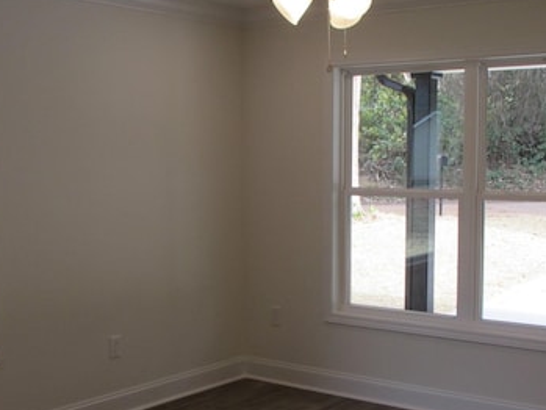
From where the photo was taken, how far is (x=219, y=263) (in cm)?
552

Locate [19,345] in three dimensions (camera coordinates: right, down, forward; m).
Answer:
(-1.33, 0.74, 4.35)

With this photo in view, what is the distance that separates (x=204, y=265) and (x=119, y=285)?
28.2 inches

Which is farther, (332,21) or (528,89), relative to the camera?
(528,89)

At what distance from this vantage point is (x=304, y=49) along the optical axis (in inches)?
210

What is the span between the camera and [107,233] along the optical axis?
188 inches

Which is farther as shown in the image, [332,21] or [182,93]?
[182,93]

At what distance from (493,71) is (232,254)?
2105 mm

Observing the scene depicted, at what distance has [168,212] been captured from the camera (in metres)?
5.14

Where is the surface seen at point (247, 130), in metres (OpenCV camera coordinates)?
(-0.17, -0.50, 5.62)

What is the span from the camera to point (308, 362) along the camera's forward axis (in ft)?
17.7

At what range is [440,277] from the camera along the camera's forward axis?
4953 mm

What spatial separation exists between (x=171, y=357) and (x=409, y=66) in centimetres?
233

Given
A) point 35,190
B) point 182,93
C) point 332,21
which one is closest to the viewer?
point 332,21

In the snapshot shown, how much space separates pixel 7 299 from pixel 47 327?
31 centimetres

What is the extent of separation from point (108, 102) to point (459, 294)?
2330 millimetres

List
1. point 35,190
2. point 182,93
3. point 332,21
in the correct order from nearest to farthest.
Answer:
point 332,21
point 35,190
point 182,93

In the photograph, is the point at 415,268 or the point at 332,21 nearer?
the point at 332,21

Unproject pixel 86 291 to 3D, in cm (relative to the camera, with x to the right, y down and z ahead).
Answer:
(-105, 49, 467)

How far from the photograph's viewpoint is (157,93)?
5.04 meters

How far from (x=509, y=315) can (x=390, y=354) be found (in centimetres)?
78

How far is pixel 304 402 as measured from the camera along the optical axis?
5.06m

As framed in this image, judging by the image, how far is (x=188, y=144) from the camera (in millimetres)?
5268
